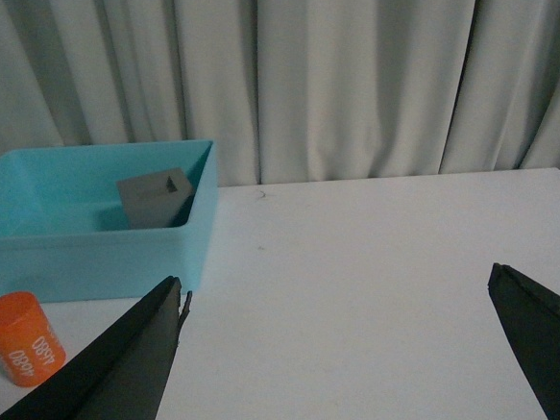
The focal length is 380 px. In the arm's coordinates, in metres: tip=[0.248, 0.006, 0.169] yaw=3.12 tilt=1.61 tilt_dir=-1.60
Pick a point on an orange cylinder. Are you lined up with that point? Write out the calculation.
Orange cylinder: at (16, 331)
Going straight down, the gripper lands: below the picture
Offset right in the picture ≈ -0.250 m
Offset up in the picture ≈ 0.157 m
Picture right, in the arm's axes = (cos(yaw), sin(yaw)) = (cos(3.12), sin(3.12)) = (-1.000, 0.022)
Picture up, in the arm's axes = (-sin(yaw), cos(yaw)) = (-0.022, -1.000)
Move = offset right · picture right + offset up · picture up = -0.250 · (-1.000, 0.022) + 0.157 · (-0.022, -1.000) = (0.247, -0.163) m
Goal = tip + move = (0.248, 0.006) + (0.247, -0.163) = (0.495, -0.157) m
Length of the move = √(0.247² + (-0.163)²) = 0.296 m
Lined up (within 0.02 m)? 0.296 ≥ 0.02, so no
